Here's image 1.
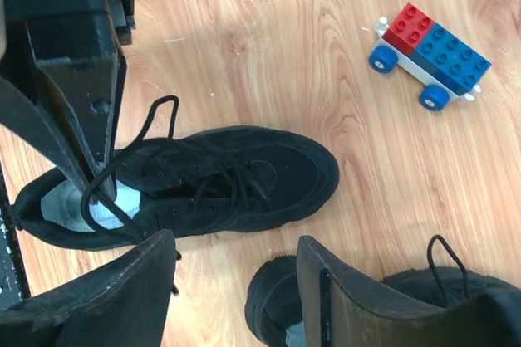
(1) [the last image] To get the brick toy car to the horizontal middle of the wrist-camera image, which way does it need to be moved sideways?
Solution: left
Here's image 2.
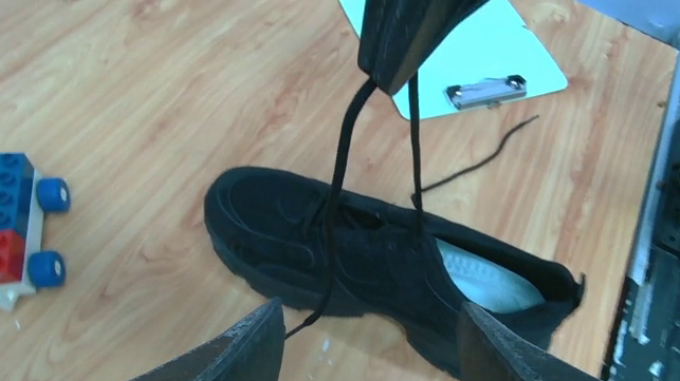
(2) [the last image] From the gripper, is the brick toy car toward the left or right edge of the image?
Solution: left
